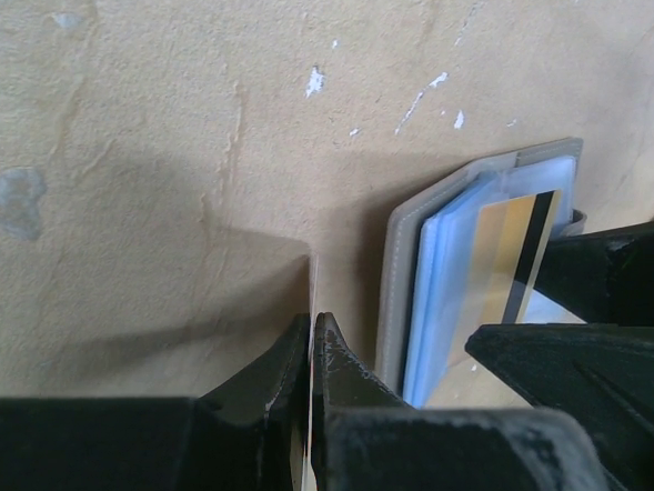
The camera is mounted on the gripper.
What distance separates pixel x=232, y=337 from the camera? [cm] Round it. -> It's roughly 15 centimetres from the lens.
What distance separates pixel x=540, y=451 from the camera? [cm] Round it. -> It's roughly 3 centimetres from the lens.
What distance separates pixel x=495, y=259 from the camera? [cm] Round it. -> It's roughly 19 centimetres from the lens.
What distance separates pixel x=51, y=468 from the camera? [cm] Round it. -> It's roughly 3 centimetres from the lens.
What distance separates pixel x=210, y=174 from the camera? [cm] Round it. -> It's roughly 12 centimetres from the lens.
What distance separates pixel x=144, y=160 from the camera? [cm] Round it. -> It's roughly 11 centimetres from the lens.
